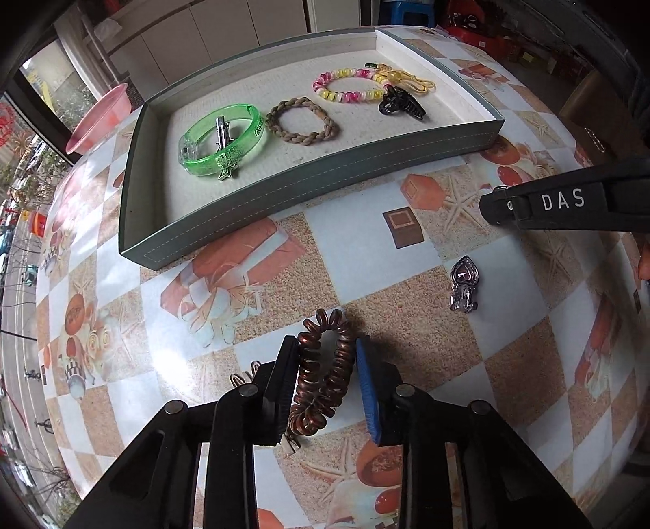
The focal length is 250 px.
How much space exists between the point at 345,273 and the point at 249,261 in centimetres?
5.8

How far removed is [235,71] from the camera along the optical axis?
0.194 meters

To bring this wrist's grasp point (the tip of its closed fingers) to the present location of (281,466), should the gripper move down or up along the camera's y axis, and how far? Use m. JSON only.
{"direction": "down", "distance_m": 0.072}

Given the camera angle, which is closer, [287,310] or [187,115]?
[287,310]

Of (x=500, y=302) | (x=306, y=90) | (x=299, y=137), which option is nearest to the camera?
(x=500, y=302)

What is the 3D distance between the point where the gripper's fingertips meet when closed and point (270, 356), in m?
0.032

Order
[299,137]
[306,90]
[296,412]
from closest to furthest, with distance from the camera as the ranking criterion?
[296,412] < [299,137] < [306,90]

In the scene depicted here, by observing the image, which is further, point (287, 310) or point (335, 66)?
point (335, 66)

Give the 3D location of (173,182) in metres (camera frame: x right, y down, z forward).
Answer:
(-0.128, -0.079, 0.168)

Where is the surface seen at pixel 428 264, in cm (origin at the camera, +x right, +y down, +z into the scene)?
(5.9, -0.8, 13.9)

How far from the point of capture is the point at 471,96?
14.5 cm

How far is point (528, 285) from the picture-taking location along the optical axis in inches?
5.11

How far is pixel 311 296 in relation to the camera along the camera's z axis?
0.138 meters

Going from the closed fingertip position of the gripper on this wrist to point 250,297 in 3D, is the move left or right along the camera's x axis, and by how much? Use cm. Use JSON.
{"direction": "left", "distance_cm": 4.5}

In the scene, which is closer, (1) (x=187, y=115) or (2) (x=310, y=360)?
(2) (x=310, y=360)

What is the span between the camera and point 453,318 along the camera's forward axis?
0.129 meters

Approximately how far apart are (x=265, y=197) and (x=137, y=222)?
0.103 metres

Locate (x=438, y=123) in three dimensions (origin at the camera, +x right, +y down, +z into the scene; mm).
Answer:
(93, -130, 167)

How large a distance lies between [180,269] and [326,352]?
111mm

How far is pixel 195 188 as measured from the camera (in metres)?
0.163

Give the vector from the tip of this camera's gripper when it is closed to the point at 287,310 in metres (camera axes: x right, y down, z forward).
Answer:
(-0.022, -0.017, 0.007)

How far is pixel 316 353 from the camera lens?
11.5 cm

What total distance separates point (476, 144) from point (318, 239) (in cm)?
14.6

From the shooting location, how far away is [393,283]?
0.137m

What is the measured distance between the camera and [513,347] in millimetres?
120

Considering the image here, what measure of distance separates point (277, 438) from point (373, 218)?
12.7cm
